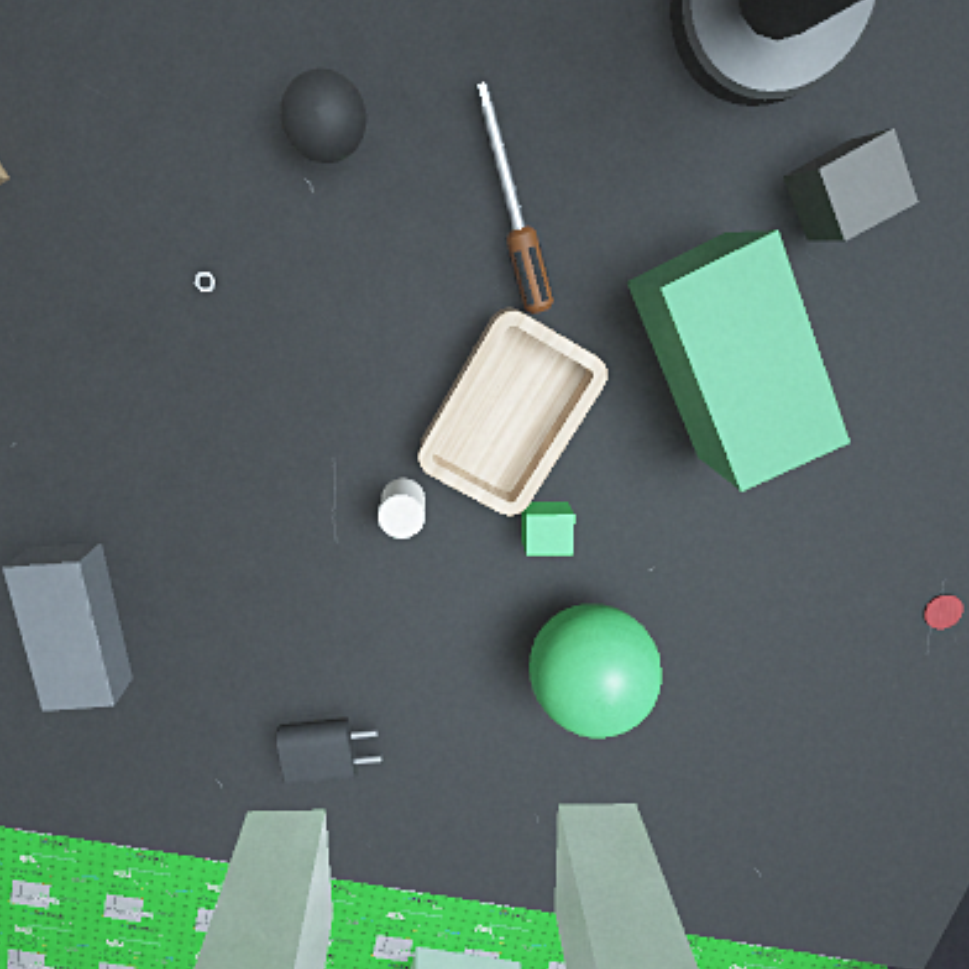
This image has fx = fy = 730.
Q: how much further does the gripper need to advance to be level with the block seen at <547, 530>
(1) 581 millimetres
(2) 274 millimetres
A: 2
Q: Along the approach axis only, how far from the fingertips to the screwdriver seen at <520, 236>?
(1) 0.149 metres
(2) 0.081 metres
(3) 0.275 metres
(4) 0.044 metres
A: 3
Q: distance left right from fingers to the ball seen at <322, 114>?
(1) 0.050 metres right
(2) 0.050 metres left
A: 2
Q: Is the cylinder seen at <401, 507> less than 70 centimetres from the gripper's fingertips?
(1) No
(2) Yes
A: 2
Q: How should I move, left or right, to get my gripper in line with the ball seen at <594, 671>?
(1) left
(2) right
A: 2
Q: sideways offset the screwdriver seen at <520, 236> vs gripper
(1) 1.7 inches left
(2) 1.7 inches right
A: 2
